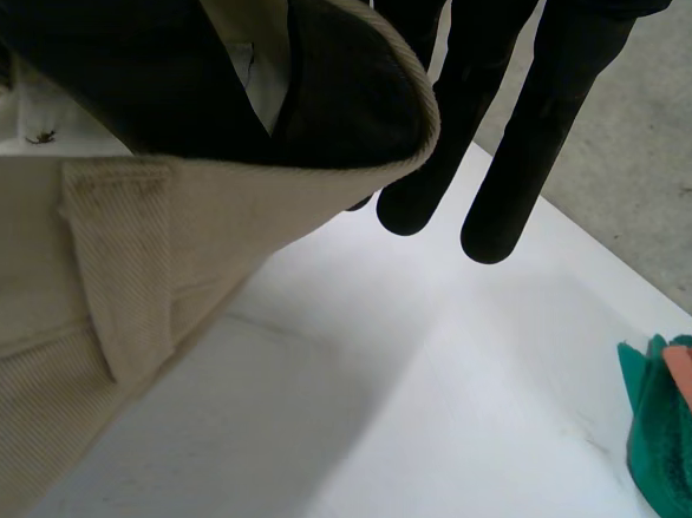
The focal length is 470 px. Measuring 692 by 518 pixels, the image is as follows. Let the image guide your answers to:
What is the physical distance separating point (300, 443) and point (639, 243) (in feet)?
1.823

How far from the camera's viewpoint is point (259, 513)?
15.4 cm

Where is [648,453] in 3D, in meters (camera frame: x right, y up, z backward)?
(0.180, -0.116, -0.277)

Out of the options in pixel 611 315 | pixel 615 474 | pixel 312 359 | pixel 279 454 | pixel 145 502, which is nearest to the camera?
pixel 145 502

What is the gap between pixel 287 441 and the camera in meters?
0.178

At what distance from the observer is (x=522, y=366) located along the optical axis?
29.3cm

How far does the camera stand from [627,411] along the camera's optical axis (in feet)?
1.037

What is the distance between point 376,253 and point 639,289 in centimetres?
39.7

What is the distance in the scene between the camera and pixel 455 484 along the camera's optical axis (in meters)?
0.203

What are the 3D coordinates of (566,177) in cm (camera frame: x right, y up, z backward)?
(28.2, 10.4, -59.1)

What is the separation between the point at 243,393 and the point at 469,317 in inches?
6.63

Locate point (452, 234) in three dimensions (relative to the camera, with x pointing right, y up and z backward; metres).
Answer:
(0.087, 0.020, -0.380)

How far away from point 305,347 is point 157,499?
3.51 inches

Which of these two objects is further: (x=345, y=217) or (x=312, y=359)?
(x=345, y=217)

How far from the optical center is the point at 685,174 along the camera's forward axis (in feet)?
1.730

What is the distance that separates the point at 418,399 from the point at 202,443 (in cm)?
10.8

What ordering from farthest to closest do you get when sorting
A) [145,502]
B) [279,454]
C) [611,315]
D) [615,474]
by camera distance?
[611,315] → [615,474] → [279,454] → [145,502]

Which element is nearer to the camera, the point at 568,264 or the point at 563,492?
the point at 563,492

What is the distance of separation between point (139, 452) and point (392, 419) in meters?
0.107

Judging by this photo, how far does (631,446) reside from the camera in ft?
0.940

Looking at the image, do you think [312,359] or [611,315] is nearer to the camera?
[312,359]

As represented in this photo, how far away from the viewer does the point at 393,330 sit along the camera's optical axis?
0.255 meters

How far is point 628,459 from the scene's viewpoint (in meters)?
0.278
